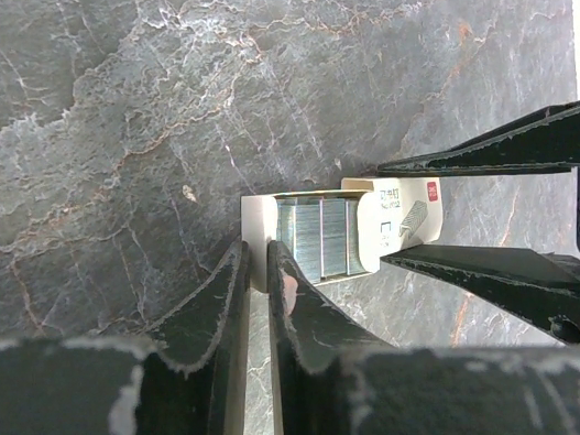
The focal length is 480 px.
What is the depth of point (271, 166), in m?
0.164
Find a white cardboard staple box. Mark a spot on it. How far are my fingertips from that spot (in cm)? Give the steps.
Where the fingertips would meet: pixel (257, 253), depth ~ 14.9 cm
White cardboard staple box: pixel (342, 226), depth ~ 16.7 cm
Forward = object depth - fingertip depth = 16.7 - 14.9 = 1.8 cm
Right of the fingertips ~ 3.0 cm
Down from the fingertips ~ -0.7 cm
Total distance = sqrt(forward**2 + right**2 + down**2) = sqrt(1.8**2 + 3.0**2 + (-0.7)**2) = 3.6 cm
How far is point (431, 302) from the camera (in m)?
0.247
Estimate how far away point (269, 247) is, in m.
0.141
